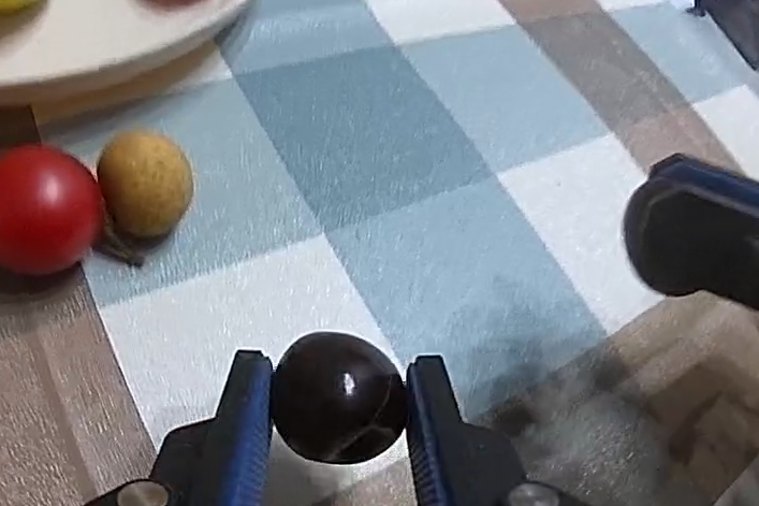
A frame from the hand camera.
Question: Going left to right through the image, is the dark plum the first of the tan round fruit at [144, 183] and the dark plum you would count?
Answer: No

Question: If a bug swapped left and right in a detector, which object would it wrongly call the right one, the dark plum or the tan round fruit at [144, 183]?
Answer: The tan round fruit

